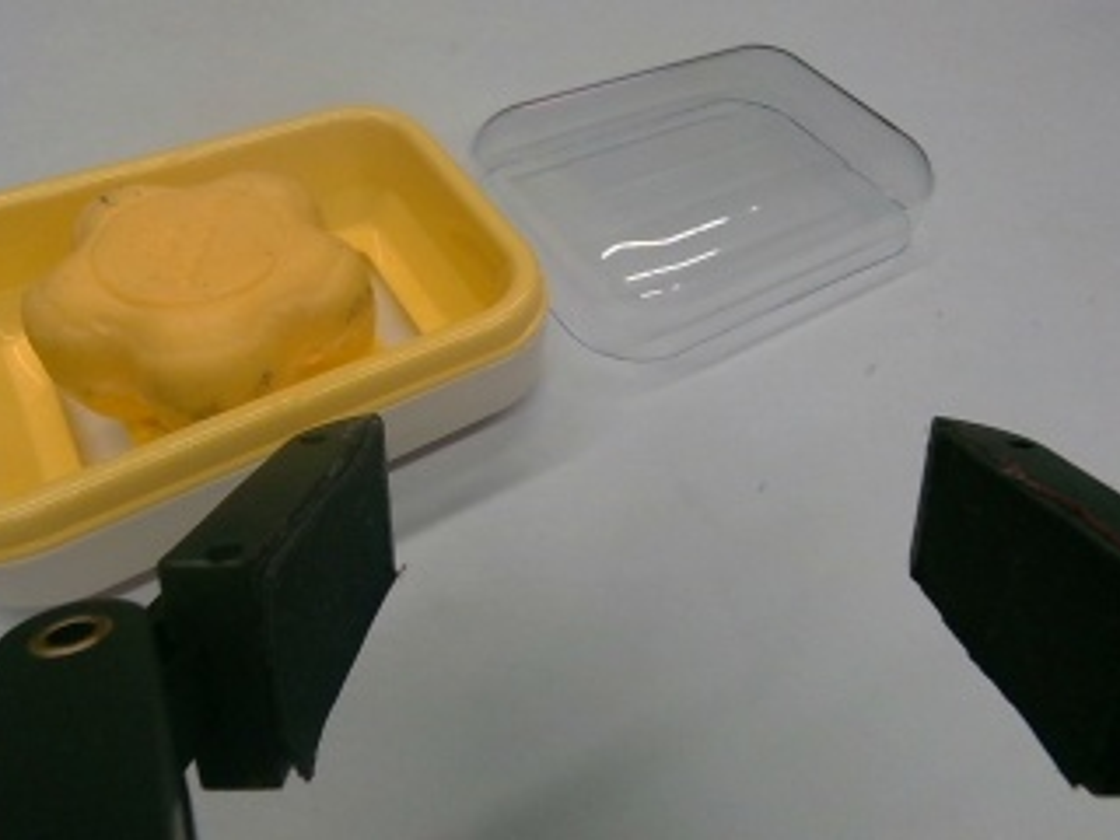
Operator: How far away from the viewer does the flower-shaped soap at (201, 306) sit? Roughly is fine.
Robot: About 14 centimeters from the camera.
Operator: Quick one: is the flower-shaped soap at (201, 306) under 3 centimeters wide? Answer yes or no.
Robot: No.
